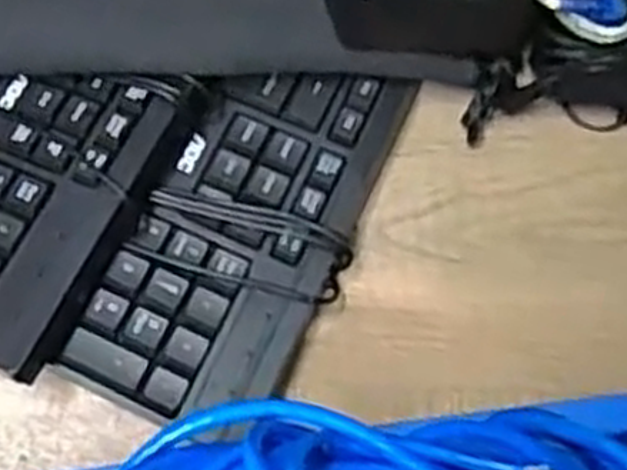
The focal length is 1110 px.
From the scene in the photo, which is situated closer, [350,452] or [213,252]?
[350,452]

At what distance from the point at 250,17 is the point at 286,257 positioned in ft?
0.347

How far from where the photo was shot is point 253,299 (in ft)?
1.575

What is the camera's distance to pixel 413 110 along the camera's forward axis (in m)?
0.539

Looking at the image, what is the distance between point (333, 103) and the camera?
51.0 centimetres

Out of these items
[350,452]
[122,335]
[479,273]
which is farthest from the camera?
[479,273]

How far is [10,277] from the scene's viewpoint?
453 mm

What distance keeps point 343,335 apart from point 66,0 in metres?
0.193

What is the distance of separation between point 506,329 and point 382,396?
0.207 ft

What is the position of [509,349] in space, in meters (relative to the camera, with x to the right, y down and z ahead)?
(0.084, 0.049, 0.505)

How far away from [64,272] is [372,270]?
0.143m

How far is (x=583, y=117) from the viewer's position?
544 mm

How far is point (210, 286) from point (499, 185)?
0.146 m

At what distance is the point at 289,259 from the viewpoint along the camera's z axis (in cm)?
48.6

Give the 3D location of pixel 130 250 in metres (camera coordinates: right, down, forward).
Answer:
(-0.079, 0.007, 0.481)

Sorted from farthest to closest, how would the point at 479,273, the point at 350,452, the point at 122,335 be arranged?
1. the point at 479,273
2. the point at 122,335
3. the point at 350,452

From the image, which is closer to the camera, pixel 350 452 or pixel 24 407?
pixel 350 452

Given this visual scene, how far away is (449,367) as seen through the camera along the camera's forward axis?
501mm

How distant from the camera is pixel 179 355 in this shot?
0.469 meters

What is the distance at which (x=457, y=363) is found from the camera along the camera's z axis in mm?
502

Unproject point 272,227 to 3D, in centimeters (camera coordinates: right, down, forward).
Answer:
(-1.8, -0.3, 48.8)

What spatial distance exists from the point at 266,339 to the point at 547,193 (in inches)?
5.98

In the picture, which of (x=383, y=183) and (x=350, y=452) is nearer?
(x=350, y=452)
